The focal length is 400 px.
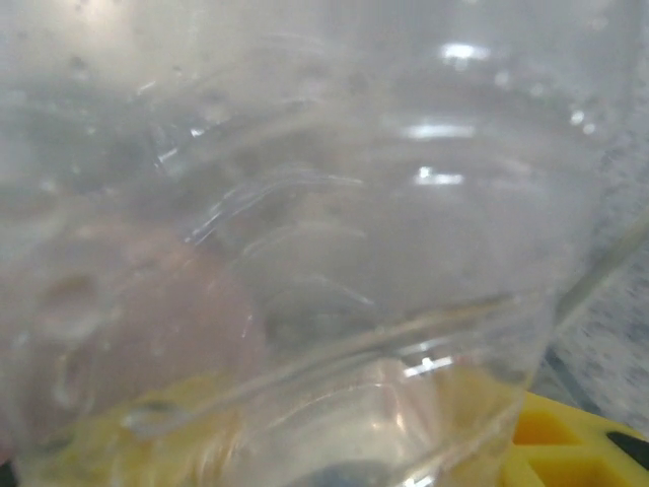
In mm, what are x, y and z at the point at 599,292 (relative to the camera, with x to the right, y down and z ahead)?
(586, 105, 853)

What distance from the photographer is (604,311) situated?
33.06 inches

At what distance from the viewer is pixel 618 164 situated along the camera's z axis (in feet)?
2.234

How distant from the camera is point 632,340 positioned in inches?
31.05

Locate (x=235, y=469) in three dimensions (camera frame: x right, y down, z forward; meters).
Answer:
(-0.014, 0.033, 0.058)

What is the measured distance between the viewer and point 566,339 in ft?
2.992

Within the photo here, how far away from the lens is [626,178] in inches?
27.76

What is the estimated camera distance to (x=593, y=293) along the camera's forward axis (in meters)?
0.864

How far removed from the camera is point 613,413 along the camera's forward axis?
80.8 cm

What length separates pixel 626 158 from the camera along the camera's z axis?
2.226ft

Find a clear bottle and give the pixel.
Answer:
(304, 204)
